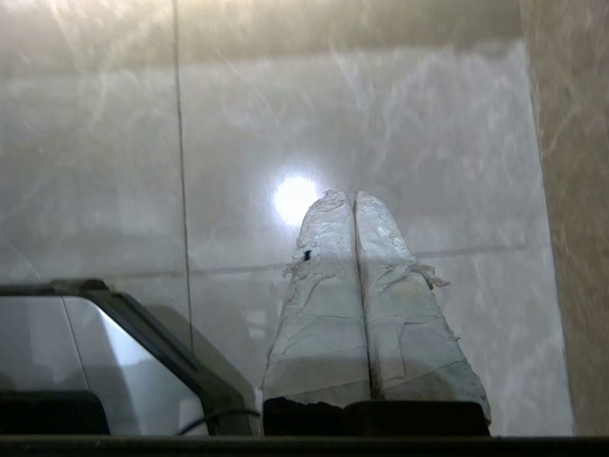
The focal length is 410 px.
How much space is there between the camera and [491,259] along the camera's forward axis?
613 millimetres

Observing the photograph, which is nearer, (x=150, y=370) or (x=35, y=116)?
(x=150, y=370)

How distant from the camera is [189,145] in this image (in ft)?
2.080

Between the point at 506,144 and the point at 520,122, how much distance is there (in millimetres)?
43

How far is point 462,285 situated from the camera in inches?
24.02

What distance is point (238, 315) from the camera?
609 millimetres

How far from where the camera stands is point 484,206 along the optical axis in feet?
2.036

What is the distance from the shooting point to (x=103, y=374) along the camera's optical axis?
1.256 feet

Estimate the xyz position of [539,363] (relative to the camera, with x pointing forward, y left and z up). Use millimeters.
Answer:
(600, -353, -202)

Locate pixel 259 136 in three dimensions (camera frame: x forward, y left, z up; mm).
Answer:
(634, 69, 142)

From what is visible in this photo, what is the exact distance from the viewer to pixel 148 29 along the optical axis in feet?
2.144

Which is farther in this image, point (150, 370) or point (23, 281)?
point (23, 281)

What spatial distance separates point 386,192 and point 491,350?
0.934 feet

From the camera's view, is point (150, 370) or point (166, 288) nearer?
point (150, 370)

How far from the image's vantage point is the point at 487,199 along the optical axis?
621 millimetres

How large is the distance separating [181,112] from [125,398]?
42.5 cm

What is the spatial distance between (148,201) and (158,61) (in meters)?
0.223

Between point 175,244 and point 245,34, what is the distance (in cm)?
34.7

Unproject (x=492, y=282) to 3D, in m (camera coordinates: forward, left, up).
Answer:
(0.610, -0.285, -0.081)

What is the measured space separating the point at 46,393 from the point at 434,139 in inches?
22.90

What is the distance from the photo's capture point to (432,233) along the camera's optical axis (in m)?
0.617
